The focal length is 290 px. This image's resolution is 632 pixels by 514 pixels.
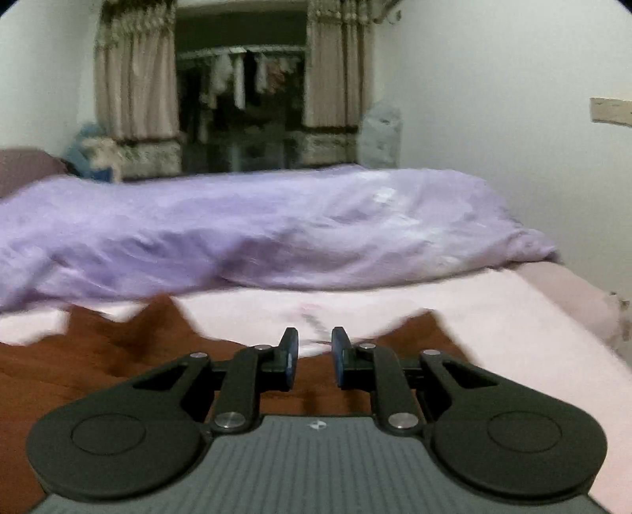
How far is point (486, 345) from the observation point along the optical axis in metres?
0.281

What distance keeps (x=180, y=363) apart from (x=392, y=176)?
0.680 metres

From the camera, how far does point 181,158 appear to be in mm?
1977

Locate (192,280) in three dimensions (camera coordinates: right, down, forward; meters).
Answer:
(-0.185, 0.017, 0.400)

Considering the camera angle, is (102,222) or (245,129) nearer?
(102,222)

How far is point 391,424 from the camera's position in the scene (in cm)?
5.5

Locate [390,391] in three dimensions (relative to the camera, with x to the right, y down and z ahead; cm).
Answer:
(1.8, 3.1, 6.8)

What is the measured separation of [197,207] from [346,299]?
1.209ft

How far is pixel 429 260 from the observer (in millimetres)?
421

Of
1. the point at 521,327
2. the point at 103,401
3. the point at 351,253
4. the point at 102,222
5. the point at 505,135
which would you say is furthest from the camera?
the point at 505,135

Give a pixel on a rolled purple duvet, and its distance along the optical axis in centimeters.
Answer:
(257,233), 41.3 centimeters

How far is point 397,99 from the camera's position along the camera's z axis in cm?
196.0

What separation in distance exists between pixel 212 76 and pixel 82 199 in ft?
6.191

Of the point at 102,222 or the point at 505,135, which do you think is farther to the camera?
the point at 505,135

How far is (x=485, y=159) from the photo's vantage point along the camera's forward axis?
1243mm

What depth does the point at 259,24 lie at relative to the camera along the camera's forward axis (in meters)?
2.085

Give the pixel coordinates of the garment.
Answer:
(79, 356)

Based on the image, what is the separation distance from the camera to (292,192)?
600 mm

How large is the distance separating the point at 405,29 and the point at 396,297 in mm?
2253
